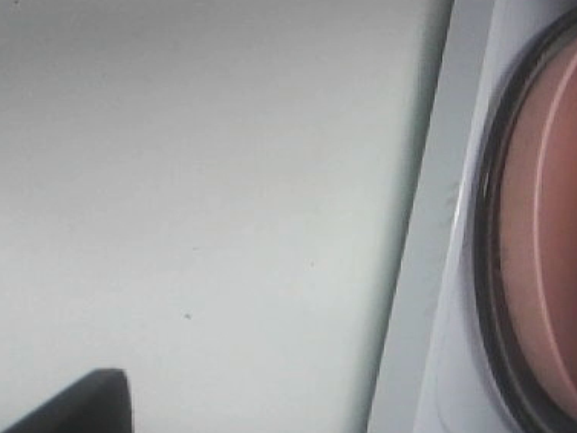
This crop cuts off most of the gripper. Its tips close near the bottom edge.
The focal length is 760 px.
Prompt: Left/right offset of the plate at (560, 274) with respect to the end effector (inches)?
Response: right by 3.7 in

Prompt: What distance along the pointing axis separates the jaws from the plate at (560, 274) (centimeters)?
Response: 23.7 cm

